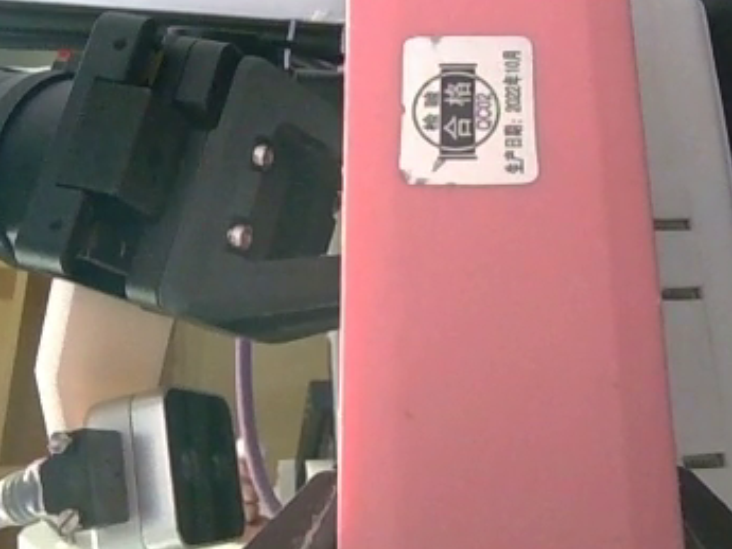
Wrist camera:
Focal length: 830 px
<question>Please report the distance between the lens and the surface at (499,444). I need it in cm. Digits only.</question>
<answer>7.5</answer>
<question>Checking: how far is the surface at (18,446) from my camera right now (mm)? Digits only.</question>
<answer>3483</answer>
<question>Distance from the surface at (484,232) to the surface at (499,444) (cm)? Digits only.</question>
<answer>2.0</answer>
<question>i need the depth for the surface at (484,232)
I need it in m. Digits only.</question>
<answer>0.080</answer>
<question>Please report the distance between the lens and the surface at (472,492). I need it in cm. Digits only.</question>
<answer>7.4</answer>
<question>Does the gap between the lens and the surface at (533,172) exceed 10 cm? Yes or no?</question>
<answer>no</answer>
